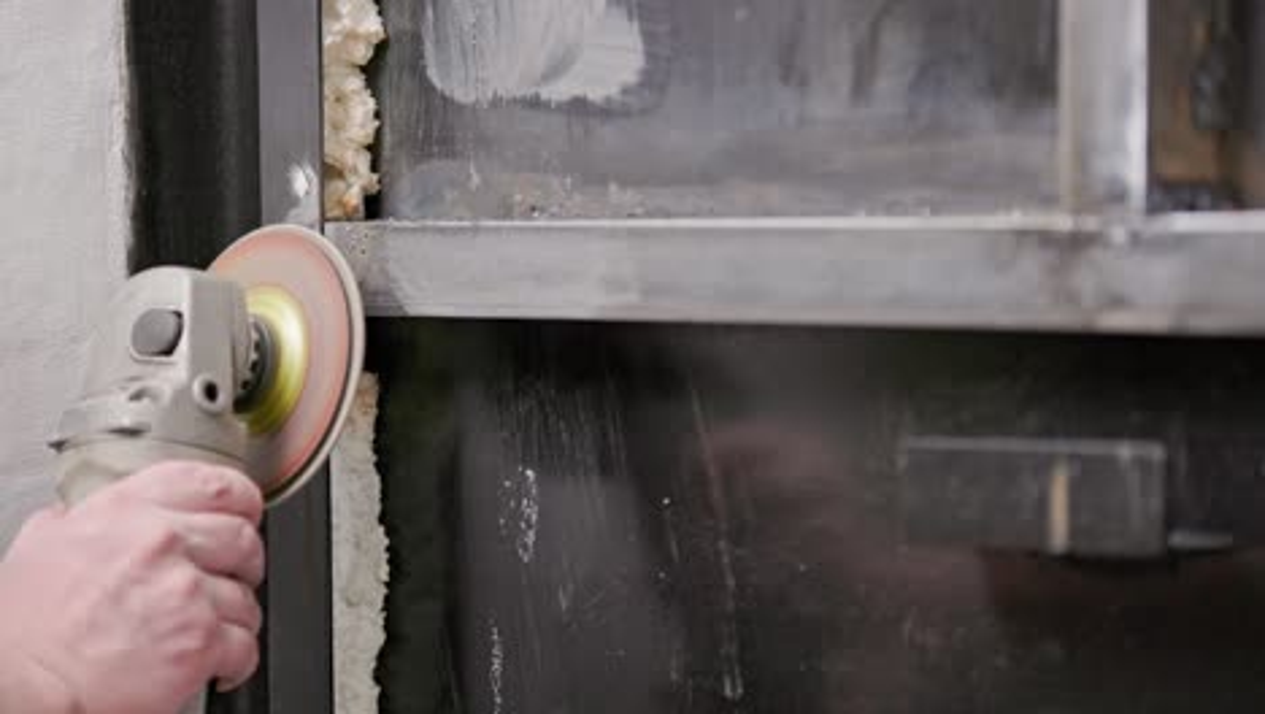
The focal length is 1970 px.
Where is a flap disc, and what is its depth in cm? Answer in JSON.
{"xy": [295, 350], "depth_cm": 90.5}
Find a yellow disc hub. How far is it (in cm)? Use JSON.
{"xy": [277, 358], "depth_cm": 90.5}
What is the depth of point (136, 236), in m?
0.976
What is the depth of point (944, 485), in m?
0.830
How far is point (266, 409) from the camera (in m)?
0.905
